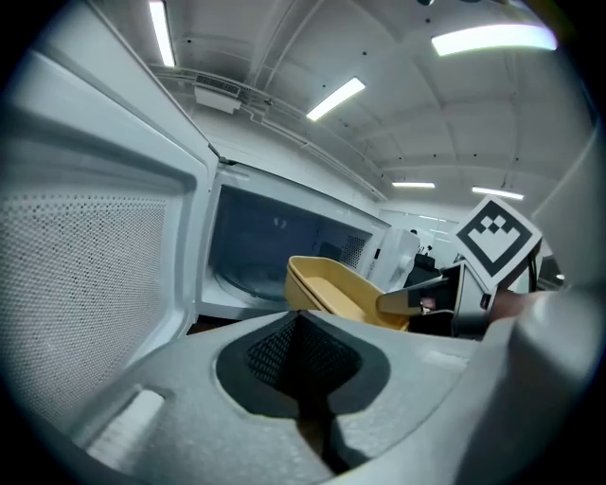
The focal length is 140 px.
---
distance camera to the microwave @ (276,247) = 18.8 in.
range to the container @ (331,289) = 9.0 in.
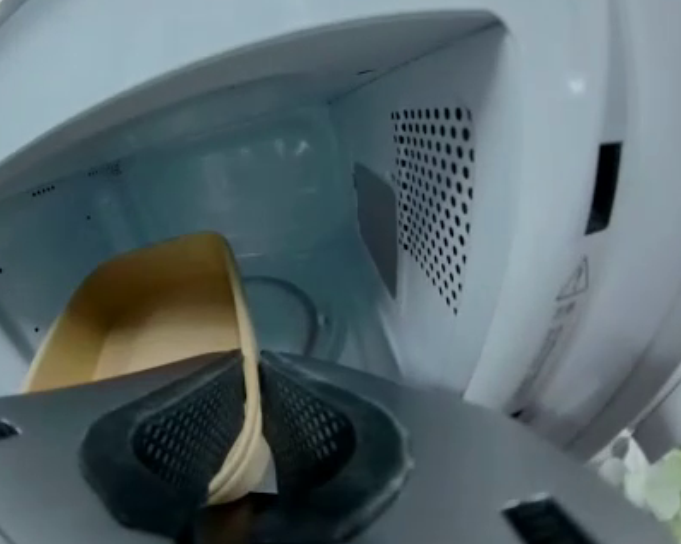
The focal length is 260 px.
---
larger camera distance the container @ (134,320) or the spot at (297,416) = The container @ (134,320).
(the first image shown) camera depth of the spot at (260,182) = 7.2 in.
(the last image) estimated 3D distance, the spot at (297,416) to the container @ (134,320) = 5.4 in.
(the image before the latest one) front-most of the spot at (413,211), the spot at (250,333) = The spot at (250,333).
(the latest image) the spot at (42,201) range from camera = 5.2 in.
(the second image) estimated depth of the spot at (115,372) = 4.9 in.
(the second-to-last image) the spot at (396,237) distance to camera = 10.6 in.
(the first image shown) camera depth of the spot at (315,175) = 147.0 in.
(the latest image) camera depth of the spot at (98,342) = 4.9 in.
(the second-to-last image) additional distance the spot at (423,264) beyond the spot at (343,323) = 56.4 in.
